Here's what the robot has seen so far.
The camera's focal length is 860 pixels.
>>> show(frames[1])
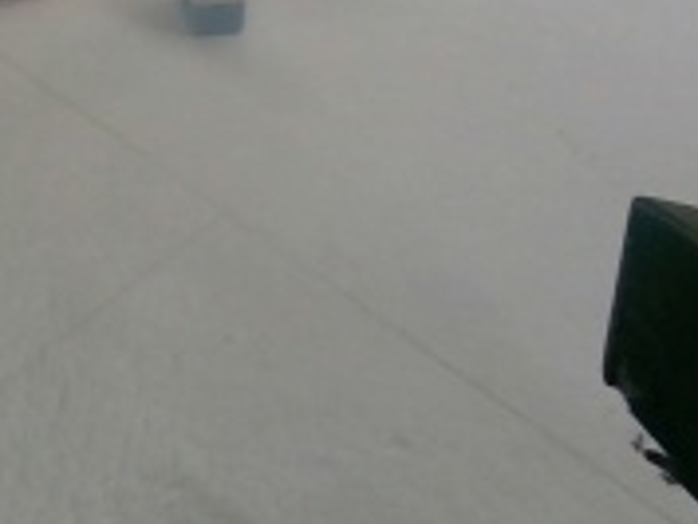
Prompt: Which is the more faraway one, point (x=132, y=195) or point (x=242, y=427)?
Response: point (x=132, y=195)

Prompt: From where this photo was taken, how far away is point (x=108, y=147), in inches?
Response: 8.4 inches

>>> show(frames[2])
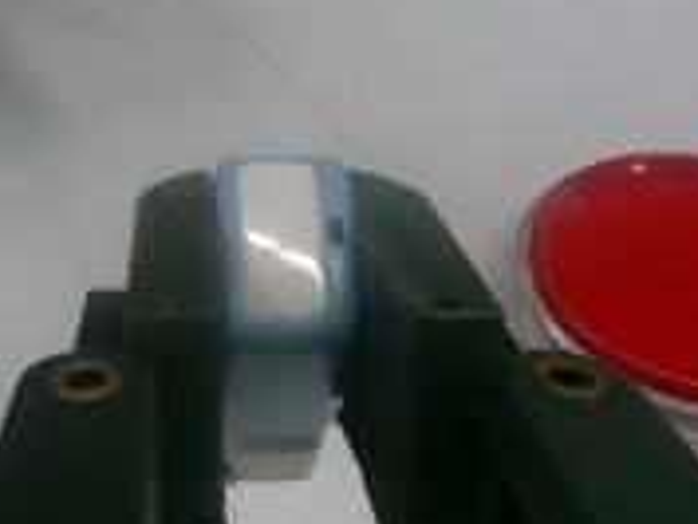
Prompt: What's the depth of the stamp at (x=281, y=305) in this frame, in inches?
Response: 3.4 inches

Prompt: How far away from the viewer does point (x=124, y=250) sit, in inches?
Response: 9.6 inches

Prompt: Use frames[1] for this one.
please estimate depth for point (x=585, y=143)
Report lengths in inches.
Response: 9.6 inches

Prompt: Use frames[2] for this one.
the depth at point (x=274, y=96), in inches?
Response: 11.4 inches

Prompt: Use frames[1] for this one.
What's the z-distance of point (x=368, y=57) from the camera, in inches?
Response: 10.1 inches

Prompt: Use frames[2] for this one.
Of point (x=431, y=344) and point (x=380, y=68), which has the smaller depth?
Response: point (x=431, y=344)

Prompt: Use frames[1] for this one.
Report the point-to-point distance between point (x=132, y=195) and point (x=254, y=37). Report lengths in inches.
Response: 3.0 inches

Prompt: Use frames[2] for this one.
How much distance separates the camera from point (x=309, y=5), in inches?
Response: 12.8 inches

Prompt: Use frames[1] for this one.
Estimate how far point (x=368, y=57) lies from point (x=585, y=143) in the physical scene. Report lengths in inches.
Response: 2.6 inches

